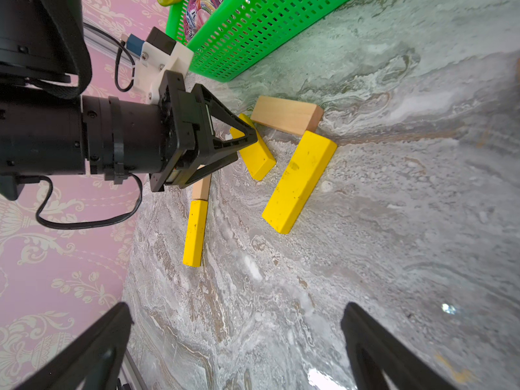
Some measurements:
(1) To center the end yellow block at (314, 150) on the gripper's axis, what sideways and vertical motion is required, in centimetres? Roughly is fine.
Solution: 7 cm to the right, 3 cm up
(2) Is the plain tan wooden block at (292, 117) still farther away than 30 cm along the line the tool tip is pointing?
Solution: no
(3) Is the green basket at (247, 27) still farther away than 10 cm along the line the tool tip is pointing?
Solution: yes
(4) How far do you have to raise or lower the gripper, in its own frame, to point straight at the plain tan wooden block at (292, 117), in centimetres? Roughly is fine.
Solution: 5 cm up
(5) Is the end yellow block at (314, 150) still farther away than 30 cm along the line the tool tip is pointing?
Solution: no
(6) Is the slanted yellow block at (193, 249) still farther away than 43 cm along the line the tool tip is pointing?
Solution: no
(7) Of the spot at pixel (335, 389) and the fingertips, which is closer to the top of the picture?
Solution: the fingertips
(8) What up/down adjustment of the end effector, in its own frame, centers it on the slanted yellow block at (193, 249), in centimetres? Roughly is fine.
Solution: 12 cm down
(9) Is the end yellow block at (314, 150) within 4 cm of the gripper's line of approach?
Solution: no
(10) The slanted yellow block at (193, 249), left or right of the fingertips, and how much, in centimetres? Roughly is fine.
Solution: 6 cm to the left
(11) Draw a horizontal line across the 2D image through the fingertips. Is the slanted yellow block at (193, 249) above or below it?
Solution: above
